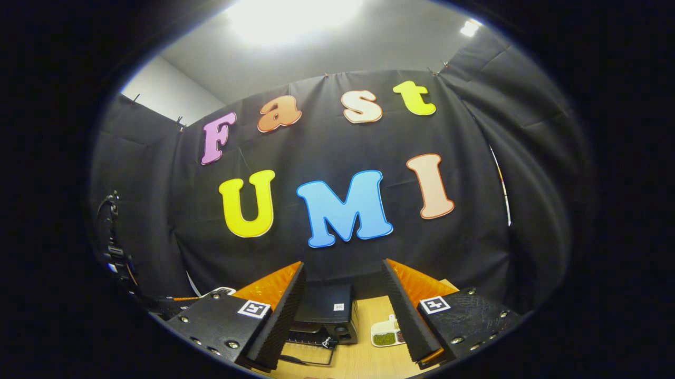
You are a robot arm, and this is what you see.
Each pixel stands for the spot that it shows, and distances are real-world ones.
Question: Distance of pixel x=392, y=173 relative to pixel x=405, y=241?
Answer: 12.8 inches

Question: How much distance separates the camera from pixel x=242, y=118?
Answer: 30.0 inches

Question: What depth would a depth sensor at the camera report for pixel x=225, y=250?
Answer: 26.0 inches

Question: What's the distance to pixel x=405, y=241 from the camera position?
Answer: 25.1 inches

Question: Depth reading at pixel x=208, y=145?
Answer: 28.8 inches

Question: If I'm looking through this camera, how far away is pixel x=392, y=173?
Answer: 26.5 inches

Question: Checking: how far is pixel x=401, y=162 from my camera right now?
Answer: 26.7 inches

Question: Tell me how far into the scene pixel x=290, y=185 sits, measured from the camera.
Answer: 26.9 inches

